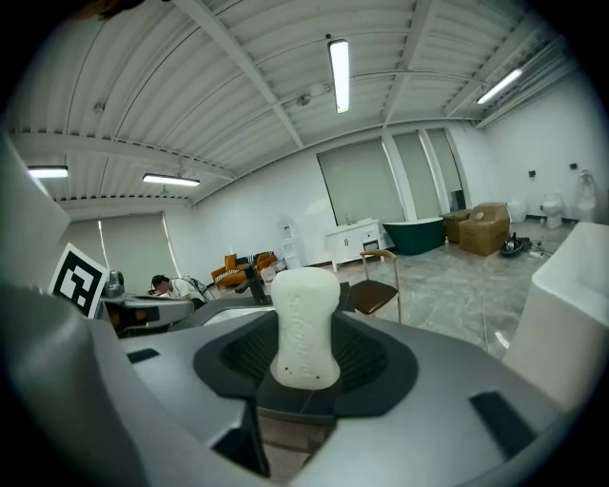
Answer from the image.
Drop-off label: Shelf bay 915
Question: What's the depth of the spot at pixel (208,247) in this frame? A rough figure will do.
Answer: Somewhere near 12 feet.

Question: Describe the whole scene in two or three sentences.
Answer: The fisheye view looks out over grey and black gripper parts, with an off-white object that narrows in the middle standing upright near the centre. Behind it is a bright room with white walls, a ribbed white ceiling with strip lights, and a shiny grey floor. A wooden-framed chair, a white cabinet, a dark green bathtub and brown cardboard boxes stand further back, and a person leans over a table on the left.

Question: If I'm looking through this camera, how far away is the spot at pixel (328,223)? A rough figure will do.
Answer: The spot at pixel (328,223) sits about 10 feet away.

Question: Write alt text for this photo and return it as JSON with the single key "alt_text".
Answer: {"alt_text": "Fisheye view from a gripper of a pale, narrow-waisted object, with a bright white room behind it"}

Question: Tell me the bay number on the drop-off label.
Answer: The drop-off label gives shelf bay 915.

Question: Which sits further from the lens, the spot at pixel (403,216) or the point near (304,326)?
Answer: I'd go with the spot at pixel (403,216).

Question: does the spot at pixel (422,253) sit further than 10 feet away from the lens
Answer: nope

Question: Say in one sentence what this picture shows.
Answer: A wide-angle view from a gripper shows a pale, bone-shaped object in front of it, in a large white room with a chair, cardboard boxes and a dark green bathtub.

